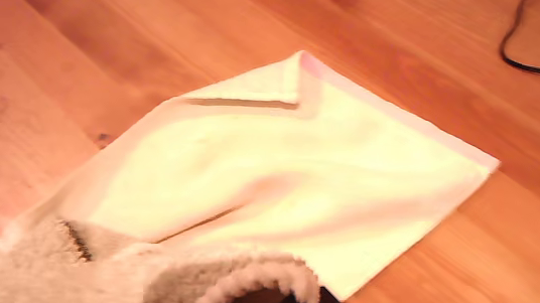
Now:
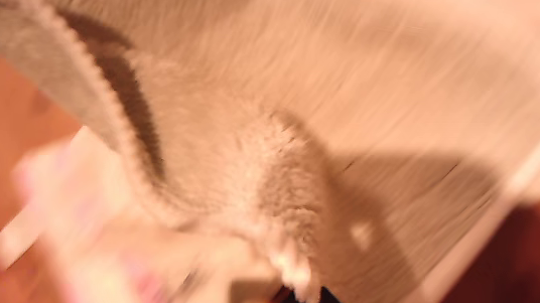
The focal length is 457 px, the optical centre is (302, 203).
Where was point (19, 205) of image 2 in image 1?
out of view
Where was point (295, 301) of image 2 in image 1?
on the gripper
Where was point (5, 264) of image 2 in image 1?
out of view
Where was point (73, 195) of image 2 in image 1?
out of view
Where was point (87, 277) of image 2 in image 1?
out of view
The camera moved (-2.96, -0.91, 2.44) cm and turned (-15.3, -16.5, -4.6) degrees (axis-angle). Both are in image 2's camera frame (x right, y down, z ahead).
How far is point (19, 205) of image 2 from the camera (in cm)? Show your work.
Match in image 1: out of view, so can't triangulate
Depth ~ 35.7 cm
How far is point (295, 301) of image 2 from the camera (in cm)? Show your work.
Match in image 1: it moves with the camera, so can't triangulate
Depth ~ 11.8 cm
